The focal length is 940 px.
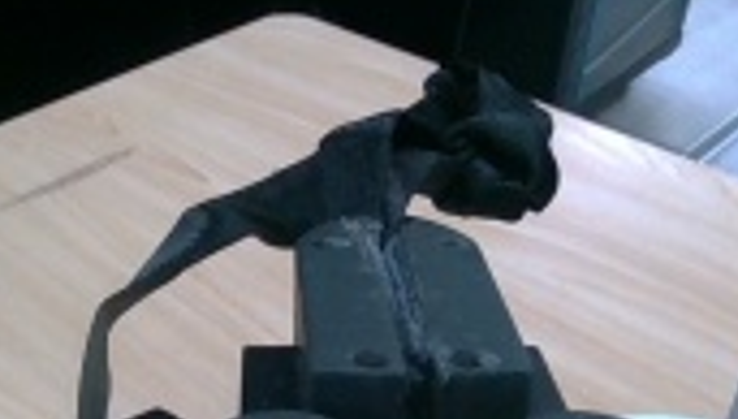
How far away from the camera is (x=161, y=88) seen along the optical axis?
55.4 centimetres

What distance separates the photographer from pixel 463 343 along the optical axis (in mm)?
84

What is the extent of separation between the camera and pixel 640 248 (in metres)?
0.445

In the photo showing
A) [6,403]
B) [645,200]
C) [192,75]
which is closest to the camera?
[6,403]

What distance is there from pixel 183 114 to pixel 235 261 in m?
0.144

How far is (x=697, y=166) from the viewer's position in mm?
511

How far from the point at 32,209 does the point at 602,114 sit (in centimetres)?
162.5

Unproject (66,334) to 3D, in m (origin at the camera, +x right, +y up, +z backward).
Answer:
(-0.123, -0.051, -0.372)

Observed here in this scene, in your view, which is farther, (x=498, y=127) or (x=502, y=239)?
(x=502, y=239)

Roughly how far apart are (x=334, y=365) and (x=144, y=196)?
0.395m

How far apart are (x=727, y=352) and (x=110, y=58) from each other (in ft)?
3.564

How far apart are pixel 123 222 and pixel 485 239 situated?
0.561ft

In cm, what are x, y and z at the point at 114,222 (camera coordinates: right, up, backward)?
(-12.1, -0.6, -43.9)

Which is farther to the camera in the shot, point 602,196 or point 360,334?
point 602,196

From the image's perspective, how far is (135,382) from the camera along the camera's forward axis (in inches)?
13.85

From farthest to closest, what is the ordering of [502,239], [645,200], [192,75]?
[192,75] > [645,200] > [502,239]

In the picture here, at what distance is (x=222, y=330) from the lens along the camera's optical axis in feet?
1.246

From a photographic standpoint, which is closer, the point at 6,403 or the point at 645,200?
the point at 6,403

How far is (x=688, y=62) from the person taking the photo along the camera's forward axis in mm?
2193

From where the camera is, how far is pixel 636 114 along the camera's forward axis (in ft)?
6.476

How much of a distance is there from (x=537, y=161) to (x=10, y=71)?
3.772ft

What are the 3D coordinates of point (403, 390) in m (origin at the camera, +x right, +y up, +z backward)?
(0.003, -0.016, -0.081)

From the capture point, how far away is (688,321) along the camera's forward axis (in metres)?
0.401
